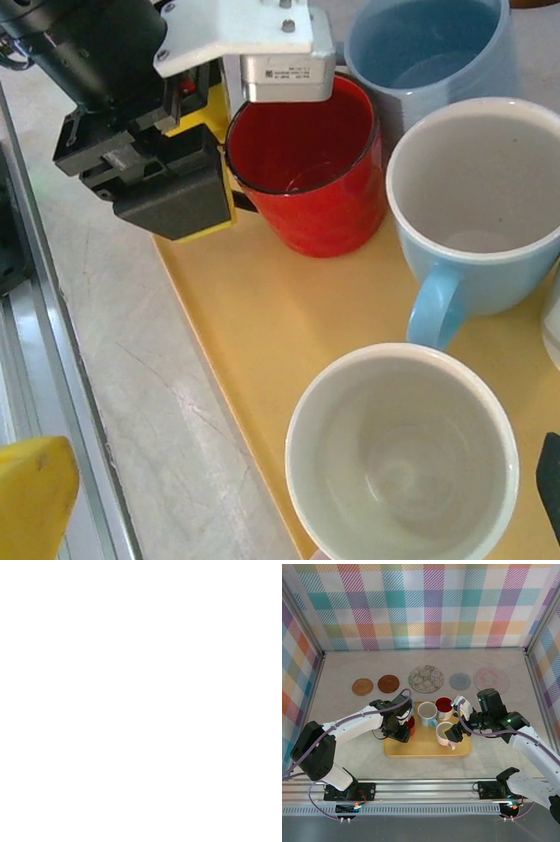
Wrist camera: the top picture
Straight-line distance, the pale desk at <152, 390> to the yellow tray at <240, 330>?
~7.4 centimetres.
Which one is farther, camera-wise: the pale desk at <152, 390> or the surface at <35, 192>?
The surface at <35, 192>.
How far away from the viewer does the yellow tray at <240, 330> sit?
~31.9 centimetres.
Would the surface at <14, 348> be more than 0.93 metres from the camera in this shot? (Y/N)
N.
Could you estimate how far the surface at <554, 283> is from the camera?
~21.1 centimetres.
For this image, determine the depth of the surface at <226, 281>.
~33.9 centimetres.
